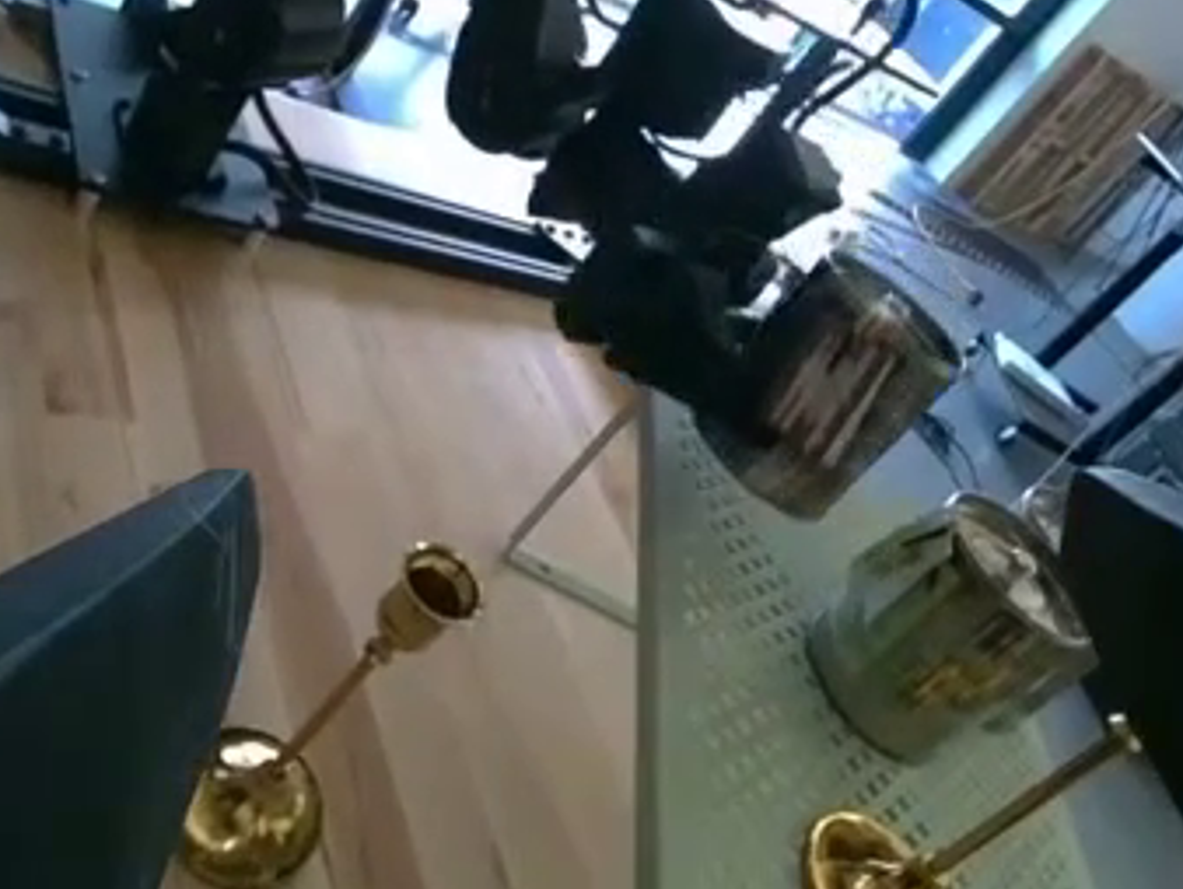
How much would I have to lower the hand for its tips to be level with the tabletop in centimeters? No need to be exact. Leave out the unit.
37
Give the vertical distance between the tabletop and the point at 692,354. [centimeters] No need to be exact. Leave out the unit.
22
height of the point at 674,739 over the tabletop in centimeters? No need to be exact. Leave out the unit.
15
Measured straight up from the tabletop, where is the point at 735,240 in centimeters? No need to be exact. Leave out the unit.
24
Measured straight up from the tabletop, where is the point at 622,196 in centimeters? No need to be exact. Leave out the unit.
22
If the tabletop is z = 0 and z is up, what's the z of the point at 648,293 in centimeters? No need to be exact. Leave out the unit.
23
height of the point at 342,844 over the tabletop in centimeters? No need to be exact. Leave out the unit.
0
